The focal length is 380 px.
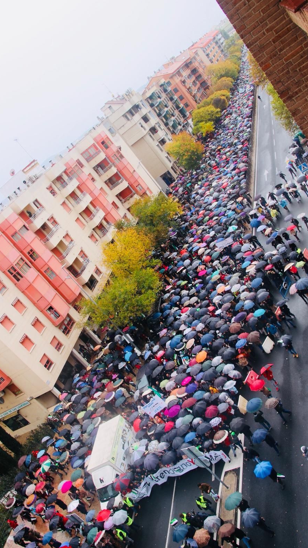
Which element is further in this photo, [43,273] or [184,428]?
[43,273]

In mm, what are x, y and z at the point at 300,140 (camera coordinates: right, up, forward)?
(14130, 12799, 36877)

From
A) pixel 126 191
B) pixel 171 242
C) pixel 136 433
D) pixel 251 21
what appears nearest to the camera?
pixel 251 21

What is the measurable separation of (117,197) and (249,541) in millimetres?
52328

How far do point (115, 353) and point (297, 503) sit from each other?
1989 centimetres

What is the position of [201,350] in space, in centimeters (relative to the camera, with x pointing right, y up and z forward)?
(273, -444, 2219)

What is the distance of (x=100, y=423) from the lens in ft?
76.7

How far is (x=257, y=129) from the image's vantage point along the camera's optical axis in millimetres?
57616

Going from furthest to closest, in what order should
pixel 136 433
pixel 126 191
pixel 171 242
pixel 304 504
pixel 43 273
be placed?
pixel 126 191
pixel 171 242
pixel 43 273
pixel 136 433
pixel 304 504

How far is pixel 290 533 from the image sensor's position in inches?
479

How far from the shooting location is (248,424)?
17.1 m

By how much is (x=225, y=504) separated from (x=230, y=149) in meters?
48.2

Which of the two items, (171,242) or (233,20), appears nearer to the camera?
(233,20)

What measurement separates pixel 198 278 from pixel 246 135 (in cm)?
2905

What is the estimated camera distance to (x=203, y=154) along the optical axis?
64.6 metres

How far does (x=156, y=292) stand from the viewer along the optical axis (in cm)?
3243

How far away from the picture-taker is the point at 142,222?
4558 cm

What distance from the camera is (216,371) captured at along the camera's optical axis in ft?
63.8

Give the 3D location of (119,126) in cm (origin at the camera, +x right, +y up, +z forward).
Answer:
(-674, 2847, 7393)

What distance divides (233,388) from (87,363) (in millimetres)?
21243

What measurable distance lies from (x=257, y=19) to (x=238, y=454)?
1553 cm

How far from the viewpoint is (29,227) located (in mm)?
37630

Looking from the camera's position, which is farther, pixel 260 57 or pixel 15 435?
pixel 15 435
